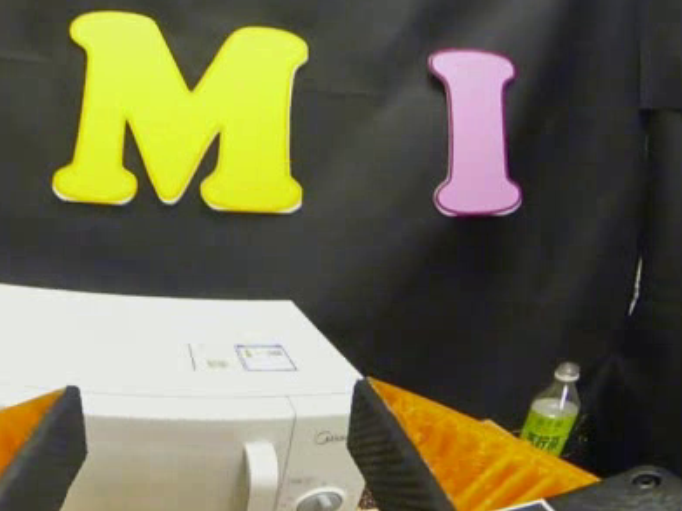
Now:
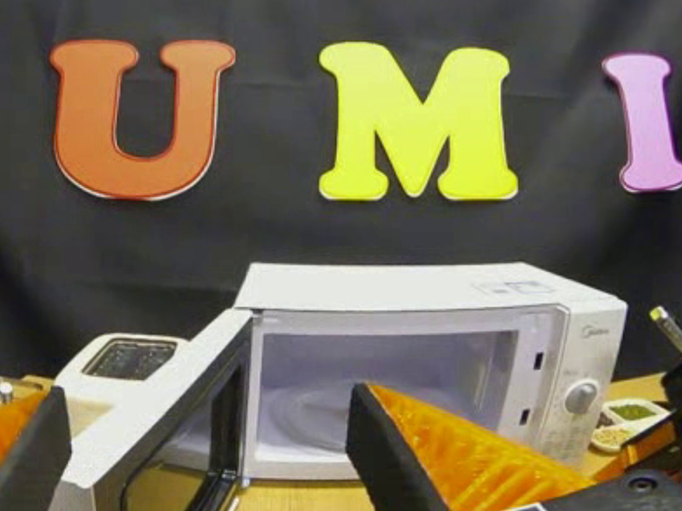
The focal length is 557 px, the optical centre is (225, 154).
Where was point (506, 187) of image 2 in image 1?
[287, 198]
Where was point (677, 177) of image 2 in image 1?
[507, 200]
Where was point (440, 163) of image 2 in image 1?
[205, 164]
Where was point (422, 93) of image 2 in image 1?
[193, 78]
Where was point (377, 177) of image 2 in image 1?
[125, 176]
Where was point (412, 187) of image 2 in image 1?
[167, 192]
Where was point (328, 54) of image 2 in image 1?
[82, 25]
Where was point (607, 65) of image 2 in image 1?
[435, 61]
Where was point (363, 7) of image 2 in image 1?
out of view
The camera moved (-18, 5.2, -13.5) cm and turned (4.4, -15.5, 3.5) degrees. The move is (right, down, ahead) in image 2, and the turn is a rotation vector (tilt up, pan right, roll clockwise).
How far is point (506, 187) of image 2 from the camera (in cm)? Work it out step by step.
In image 1: (287, 198)
Lens distortion: too large to triangulate
Depth by eye ≈ 83.1 cm
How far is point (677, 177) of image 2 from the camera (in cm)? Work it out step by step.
In image 1: (507, 200)
Lens distortion: too large to triangulate
Depth by eye ≈ 77.5 cm
